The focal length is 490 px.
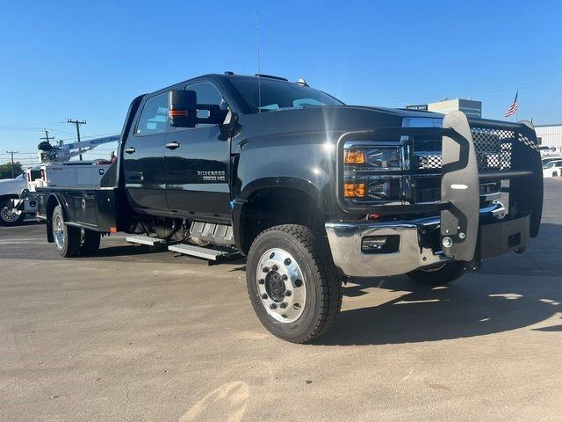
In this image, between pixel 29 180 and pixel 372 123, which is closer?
pixel 372 123

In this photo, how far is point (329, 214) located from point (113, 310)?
2621mm

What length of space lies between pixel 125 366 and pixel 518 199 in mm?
3327

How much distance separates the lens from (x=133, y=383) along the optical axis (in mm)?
3182

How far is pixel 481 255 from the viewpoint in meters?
3.37

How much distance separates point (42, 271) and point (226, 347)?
14.2 feet

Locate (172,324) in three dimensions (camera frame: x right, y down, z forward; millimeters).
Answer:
(-962, 1009, 4340)

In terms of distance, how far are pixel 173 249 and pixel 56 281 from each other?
1.78 m

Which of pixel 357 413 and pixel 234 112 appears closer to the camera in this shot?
pixel 357 413

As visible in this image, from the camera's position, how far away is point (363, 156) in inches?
129

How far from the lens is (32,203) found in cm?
1438

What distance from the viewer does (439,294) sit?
507 cm

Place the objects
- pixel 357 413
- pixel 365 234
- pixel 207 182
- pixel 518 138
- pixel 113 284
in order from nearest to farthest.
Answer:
pixel 357 413
pixel 365 234
pixel 518 138
pixel 207 182
pixel 113 284

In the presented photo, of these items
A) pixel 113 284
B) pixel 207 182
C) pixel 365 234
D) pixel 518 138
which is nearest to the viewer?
pixel 365 234

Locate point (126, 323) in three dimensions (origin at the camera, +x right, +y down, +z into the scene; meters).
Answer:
(-1.39, 1.02, 4.41)

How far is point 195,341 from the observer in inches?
153

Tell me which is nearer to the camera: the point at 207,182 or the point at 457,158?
the point at 457,158

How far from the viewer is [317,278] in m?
3.43

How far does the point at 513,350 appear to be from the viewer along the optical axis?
3.51 metres

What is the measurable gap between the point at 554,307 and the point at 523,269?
5.38ft

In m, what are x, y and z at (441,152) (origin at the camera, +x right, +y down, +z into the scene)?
(1.15, -0.42, 3.50)

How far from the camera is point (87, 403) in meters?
2.93

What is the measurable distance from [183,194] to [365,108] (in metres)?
2.39
